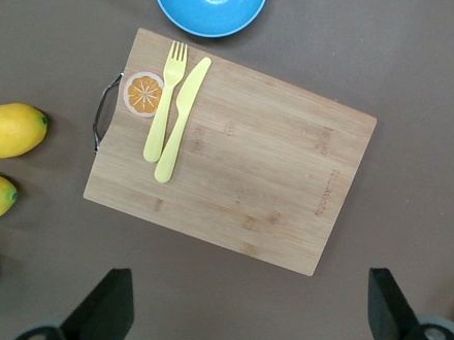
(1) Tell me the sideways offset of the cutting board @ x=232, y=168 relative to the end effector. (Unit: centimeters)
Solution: 5 cm left
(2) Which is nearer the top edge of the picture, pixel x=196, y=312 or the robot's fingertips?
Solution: the robot's fingertips
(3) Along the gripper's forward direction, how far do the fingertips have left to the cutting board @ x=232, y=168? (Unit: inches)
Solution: around 14 in
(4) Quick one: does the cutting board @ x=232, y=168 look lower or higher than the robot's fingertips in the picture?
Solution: higher
